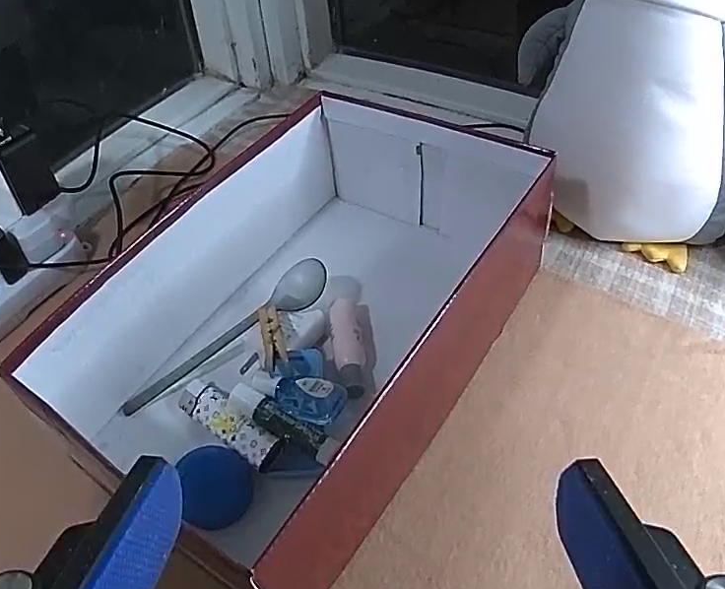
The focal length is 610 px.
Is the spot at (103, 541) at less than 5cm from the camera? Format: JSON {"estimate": false}
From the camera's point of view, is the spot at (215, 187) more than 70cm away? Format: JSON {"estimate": false}
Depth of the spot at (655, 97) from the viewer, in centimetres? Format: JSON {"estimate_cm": 35.8}
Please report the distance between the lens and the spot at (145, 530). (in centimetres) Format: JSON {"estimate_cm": 9.4}
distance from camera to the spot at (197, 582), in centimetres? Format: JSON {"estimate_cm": 29.7}
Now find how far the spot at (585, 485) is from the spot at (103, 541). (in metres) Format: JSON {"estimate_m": 0.082}
